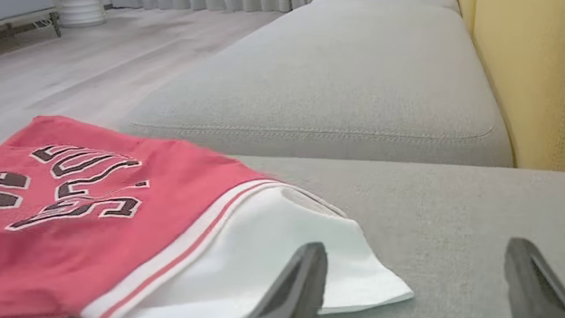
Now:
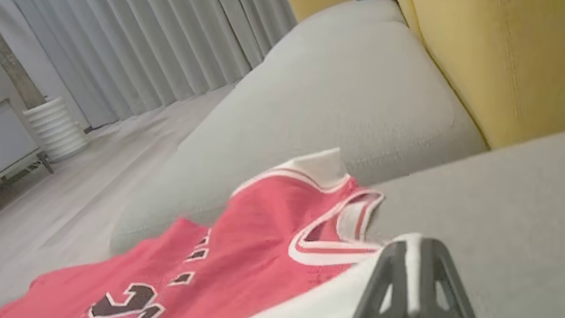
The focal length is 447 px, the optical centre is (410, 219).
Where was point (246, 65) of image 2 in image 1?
[287, 0]
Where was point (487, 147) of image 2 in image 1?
[515, 163]
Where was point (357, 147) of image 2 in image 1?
[395, 119]
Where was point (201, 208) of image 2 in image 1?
[224, 126]
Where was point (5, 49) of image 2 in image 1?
out of view
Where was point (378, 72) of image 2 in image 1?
[430, 54]
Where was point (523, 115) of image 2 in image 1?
out of view
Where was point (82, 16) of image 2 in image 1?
out of view
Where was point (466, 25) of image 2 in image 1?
[538, 42]
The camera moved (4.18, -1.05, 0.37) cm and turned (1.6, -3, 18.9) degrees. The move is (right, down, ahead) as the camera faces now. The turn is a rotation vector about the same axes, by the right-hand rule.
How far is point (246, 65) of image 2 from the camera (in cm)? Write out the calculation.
Same point in image 1: (287, 0)
Lens distortion: small
Corrected for the turn = (287, 0) rotated by (-1.6, 3, -18.9) degrees = (253, 65)
Parallax in x = 253 - 246 = 7 px, too small to triangulate
Depth ~ 353.4 cm
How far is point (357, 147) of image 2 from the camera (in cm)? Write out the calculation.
Same point in image 1: (395, 119)
Lens distortion: small
Corrected for the turn = (395, 119) rotated by (-1.6, 3, -18.9) degrees = (389, 138)
Parallax in x = 389 - 357 = 32 px
Pixels from centre = 389 - 410 = -21 px
Depth = (focal length * move right - pixels from centre * move ahead) / parallax = (447 * 4.18 - (-21) * 0.37) / 32 = (1868.46 - (-7.77)) / 32 = 1876.23 / 32 = 58.6 cm
